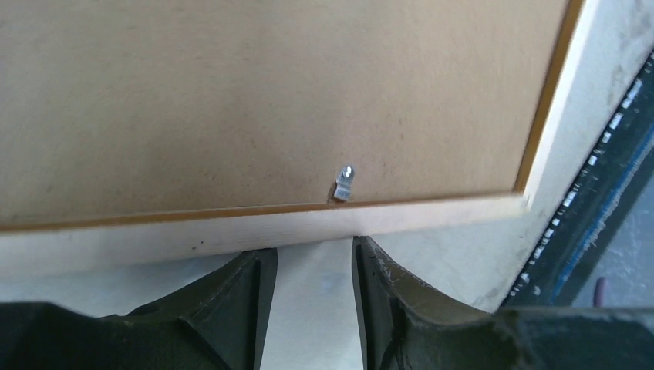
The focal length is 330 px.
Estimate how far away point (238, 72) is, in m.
0.115
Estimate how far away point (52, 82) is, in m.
0.096
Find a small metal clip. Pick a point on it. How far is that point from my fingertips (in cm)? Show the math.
Where the fingertips would meet: at (314, 244), depth ≈ 14.8 cm
Small metal clip: at (346, 176), depth ≈ 15.1 cm
Ahead = object depth - fingertip depth = 15.1 - 14.8 = 0.3 cm
Right of the fingertips ≈ 1.4 cm
Down from the fingertips ≈ -3.0 cm
Straight-line distance = √(ahead² + right² + down²) = √(0.3² + 1.4² + (-3.0)²) = 3.3 cm
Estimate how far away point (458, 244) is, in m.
0.221
